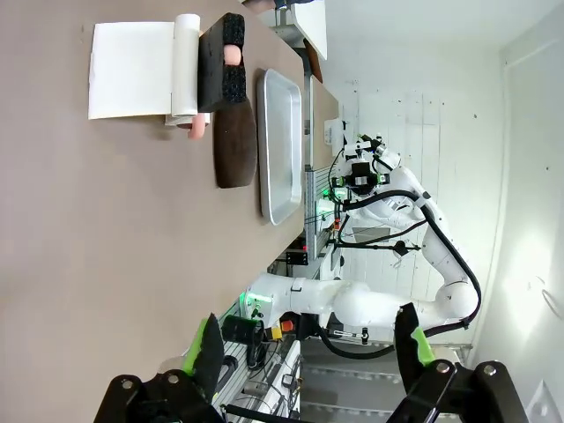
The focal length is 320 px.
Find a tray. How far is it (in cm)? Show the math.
Pixel: (278, 100)
Opposite edges: (279, 73), (279, 223)
Apparent size = 223 − 73 = 150 px
Physical size ≈ 36.8 cm
Distance from the camera = focal length × physical size / apparent size = 320 × 36.8 / 150 = 78.5 cm
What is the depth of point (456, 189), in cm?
325.6
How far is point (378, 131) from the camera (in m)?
3.478
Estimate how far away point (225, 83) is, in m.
0.246
